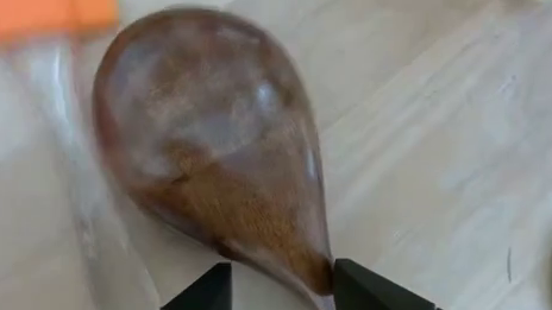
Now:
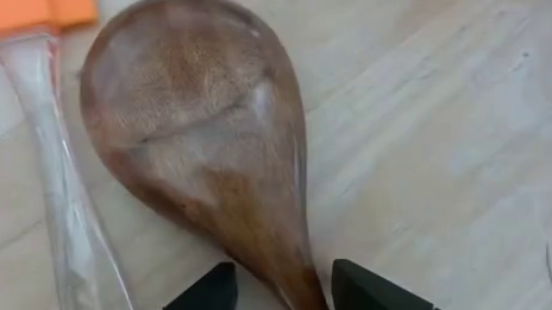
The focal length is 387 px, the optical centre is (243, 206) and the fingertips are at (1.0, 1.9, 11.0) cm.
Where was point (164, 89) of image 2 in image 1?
[190, 120]
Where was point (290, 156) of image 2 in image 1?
[313, 179]
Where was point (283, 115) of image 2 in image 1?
[305, 142]
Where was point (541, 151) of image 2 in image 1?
[515, 168]
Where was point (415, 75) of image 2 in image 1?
[419, 95]
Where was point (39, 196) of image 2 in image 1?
[64, 208]
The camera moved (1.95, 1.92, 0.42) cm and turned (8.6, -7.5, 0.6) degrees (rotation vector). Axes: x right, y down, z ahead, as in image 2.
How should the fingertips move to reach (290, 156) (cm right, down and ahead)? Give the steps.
Same point in image 1: (313, 179)
Lens distortion: small
Corrected for the turn = (313, 179) rotated by (-8.6, 7.5, -0.6) degrees = (367, 236)
Shift in y = 236 - 156 = 80 px
Pixels from centre = 236 - 206 = 30 px
Depth = (focal length × move down - pixels from centre × move ahead) / shift = (387 × 1.92 - 30 × 0.42) / 80 = (743.04 - 12.6) / 80 = 730.44 / 80 = 9.1 cm
Right of the camera = (x - centre x) × depth / focal length = (290 - 243) × 9.1 / 387 = 1.1 cm
Down from the camera = (y - centre y) × depth / focal length = (156 - 206) × 9.1 / 387 = -1.2 cm
Offset = (right, down, depth) - fingertips = (1.1, -1.2, 9.1) - (1.0, 1.9, 11.0) = (0.1, -3.1, -1.9) cm
Would the fingertips close on that exact spot? no
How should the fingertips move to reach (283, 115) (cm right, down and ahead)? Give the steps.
Same point in image 1: (305, 142)
Lens distortion: small
Corrected for the turn = (305, 142) rotated by (-8.6, 7.5, -0.6) degrees = (357, 199)
Shift in y = 199 - 115 = 84 px
Pixels from centre = 199 - 206 = -7 px
Depth = (focal length × move down - pixels from centre × move ahead) / shift = (387 × 1.92 - (-7) × 0.42) / 84 = (743.04 - (-2.94)) / 84 = 745.98 / 84 = 8.9 cm
Right of the camera = (x - centre x) × depth / focal length = (283 - 243) × 8.9 / 387 = 0.9 cm
Down from the camera = (y - centre y) × depth / focal length = (115 - 206) × 8.9 / 387 = -2.1 cm
Offset = (right, down, depth) - fingertips = (0.9, -2.1, 8.9) - (1.0, 1.9, 11.0) = (-0.1, -4.0, -2.1) cm
Would the fingertips close on that exact spot? no
